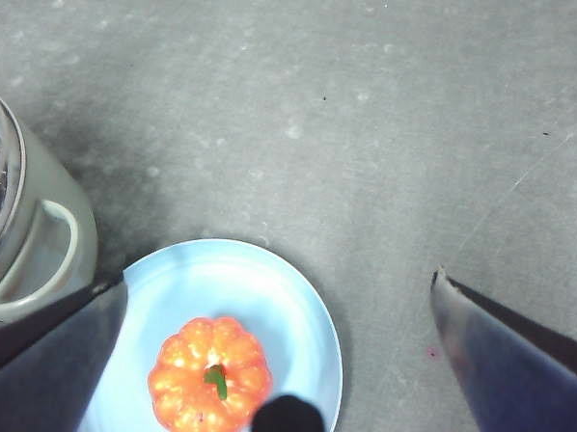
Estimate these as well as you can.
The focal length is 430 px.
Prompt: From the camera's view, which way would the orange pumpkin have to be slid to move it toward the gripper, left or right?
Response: Right

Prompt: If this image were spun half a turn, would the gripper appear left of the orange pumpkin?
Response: Yes

